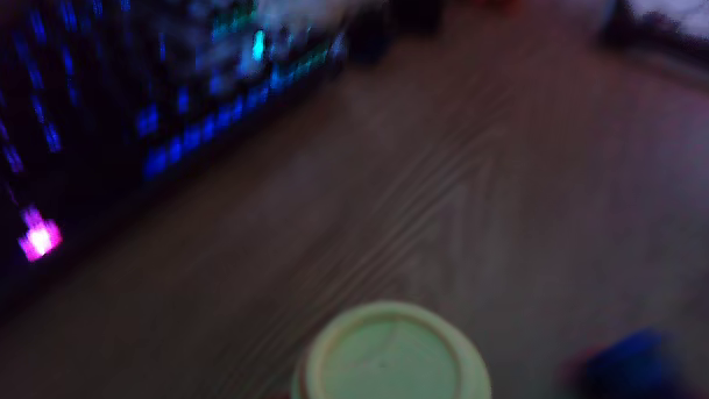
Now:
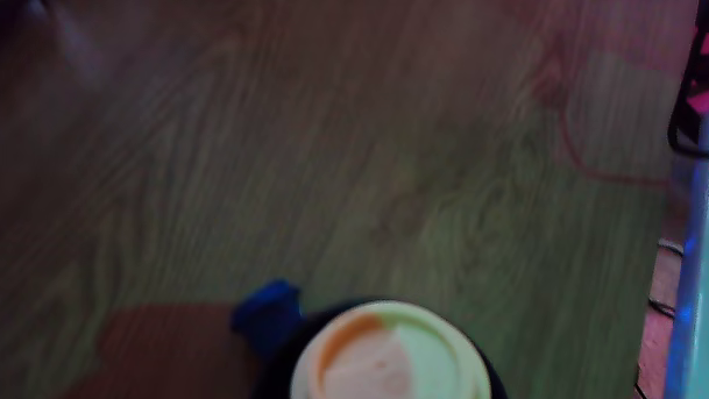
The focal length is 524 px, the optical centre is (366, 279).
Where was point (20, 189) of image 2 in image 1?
[327, 220]
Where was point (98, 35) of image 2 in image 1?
[383, 111]
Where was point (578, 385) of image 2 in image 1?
out of view
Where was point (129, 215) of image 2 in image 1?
[435, 257]
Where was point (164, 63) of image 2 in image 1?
[445, 139]
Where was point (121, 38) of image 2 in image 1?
[404, 116]
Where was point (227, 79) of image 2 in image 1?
[504, 158]
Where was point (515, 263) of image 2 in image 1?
out of view
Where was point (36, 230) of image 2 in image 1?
[347, 258]
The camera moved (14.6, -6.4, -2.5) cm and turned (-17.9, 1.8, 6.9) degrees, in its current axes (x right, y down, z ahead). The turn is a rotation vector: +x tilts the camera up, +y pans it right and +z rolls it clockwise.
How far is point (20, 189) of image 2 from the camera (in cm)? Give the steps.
Match in image 1: (327, 220)
Lens distortion: small
Corrected for the turn = (327, 220) rotated by (17.9, -1.8, -6.9) degrees = (288, 49)
Disparity in x = 288 - 20 = 268 px
Pixels from centre = 288 - 366 = -78 px
Depth = (focal length × move right - pixels from centre × move ahead) / disparity = (524 × 14.6 - (-78) × (-2.5)) / 268 = (7650.4 - 195) / 268 = 7455.4 / 268 = 27.8 cm
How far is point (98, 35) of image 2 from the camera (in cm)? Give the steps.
Match in image 1: (383, 111)
Lens distortion: small
Corrected for the turn = (383, 111) rotated by (17.9, -1.8, -6.9) degrees = (333, -97)
Disparity in x = 333 - 98 = 235 px
Pixels from centre = 333 - 366 = -33 px
Depth = (focal length × move right - pixels from centre × move ahead) / disparity = (524 × 14.6 - (-33) × (-2.5)) / 235 = (7650.4 - 82.5) / 235 = 7567.9 / 235 = 32.2 cm
